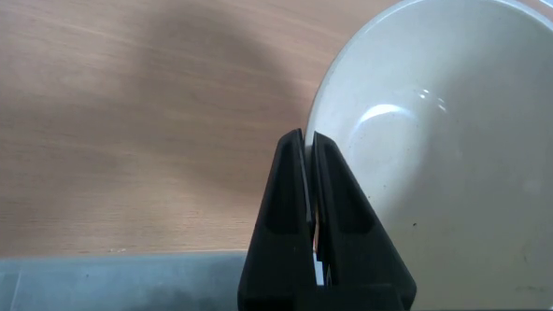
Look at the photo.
Point to the large bowl, then give the depth in centimeters. -> (x=454, y=153), 17.8 centimeters
For this image, determine the depth of the spot at (x=213, y=195). (Unit: centimeters) -> 18.2 centimeters
Can you measure the spot at (x=517, y=44) to the spot at (x=156, y=84) in centimeters? -> 20.0 centimeters
